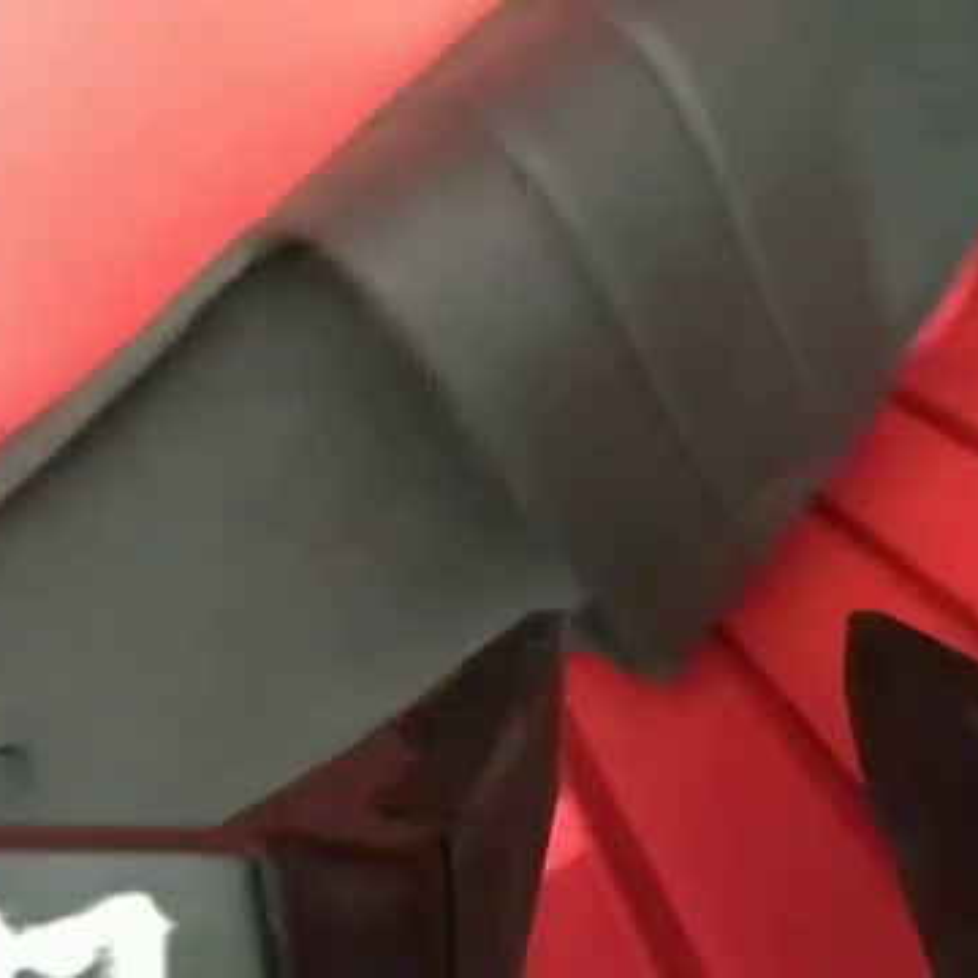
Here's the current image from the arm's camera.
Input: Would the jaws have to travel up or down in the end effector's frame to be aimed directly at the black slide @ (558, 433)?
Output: Move up.
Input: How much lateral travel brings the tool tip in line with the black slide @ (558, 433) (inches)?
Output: 0.7 in left, roughly.
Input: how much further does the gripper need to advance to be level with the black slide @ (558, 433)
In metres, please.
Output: About 0.020 m along the axis.
